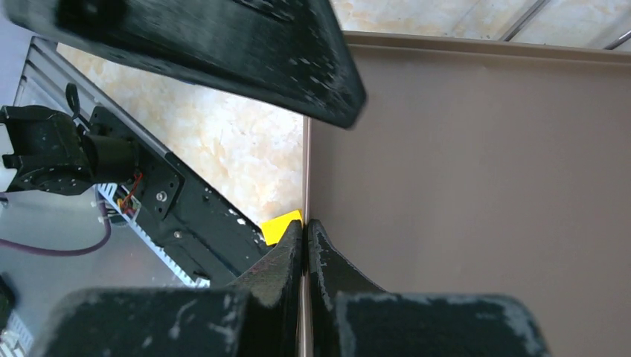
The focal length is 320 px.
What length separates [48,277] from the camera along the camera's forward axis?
560 mm

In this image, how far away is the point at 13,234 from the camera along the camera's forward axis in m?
0.601

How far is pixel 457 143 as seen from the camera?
6.18 inches

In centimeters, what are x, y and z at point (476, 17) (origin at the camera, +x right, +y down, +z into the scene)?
(13.6, -13.8, 26.9)

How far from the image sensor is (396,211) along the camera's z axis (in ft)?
0.523

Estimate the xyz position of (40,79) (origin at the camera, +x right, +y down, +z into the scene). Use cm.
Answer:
(-46.3, -16.9, 53.5)

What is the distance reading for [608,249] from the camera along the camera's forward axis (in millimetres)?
177

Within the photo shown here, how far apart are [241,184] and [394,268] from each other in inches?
10.02

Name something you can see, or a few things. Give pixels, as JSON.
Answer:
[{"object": "yellow block", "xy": [281, 226]}]

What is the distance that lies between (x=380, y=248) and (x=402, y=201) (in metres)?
0.026

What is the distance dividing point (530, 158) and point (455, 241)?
0.191ft

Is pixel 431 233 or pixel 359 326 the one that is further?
pixel 431 233

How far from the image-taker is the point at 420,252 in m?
0.163

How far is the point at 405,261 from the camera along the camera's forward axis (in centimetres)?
16.3

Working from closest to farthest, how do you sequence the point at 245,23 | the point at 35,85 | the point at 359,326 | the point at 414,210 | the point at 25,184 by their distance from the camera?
the point at 359,326 → the point at 245,23 → the point at 414,210 → the point at 25,184 → the point at 35,85

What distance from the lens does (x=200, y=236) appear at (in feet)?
1.329

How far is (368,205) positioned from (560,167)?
0.350 ft

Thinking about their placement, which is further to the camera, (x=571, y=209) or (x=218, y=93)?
(x=218, y=93)
